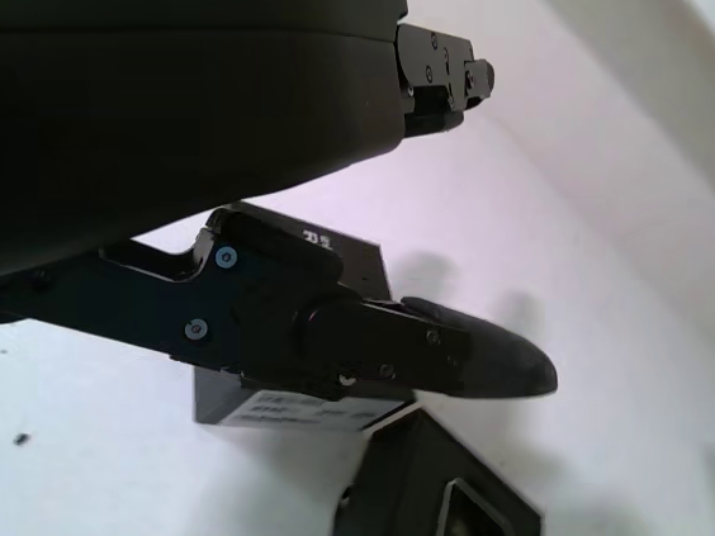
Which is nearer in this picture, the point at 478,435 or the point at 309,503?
the point at 309,503

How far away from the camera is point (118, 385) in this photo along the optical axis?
0.180 meters

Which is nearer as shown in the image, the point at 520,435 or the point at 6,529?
the point at 6,529

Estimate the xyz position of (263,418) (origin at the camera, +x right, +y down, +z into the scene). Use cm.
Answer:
(-3.7, 5.9, 19.6)

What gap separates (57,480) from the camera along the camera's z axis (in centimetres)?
15.8

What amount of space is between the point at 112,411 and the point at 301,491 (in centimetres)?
8.0

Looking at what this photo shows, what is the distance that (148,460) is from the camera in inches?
6.91

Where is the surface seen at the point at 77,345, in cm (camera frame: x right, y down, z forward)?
(-9.9, 2.7, 17.7)

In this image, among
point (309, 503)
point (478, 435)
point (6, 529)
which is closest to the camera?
point (6, 529)

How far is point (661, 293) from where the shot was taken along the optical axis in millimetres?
575

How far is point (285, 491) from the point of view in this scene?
0.656 ft

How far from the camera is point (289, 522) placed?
195mm

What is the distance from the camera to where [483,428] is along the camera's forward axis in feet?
0.987

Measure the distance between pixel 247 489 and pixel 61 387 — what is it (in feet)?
0.252

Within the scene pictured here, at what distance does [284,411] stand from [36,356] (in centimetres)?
8.7

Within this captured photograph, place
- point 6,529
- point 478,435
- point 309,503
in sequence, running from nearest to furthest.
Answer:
point 6,529, point 309,503, point 478,435

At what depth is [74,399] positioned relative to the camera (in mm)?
169

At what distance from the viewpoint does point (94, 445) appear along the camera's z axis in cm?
16.7

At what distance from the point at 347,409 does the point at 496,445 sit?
0.460 feet

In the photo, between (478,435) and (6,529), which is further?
(478,435)

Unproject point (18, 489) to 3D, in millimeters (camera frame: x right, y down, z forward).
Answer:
(-102, 67, 151)

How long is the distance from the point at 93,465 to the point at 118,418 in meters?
0.016
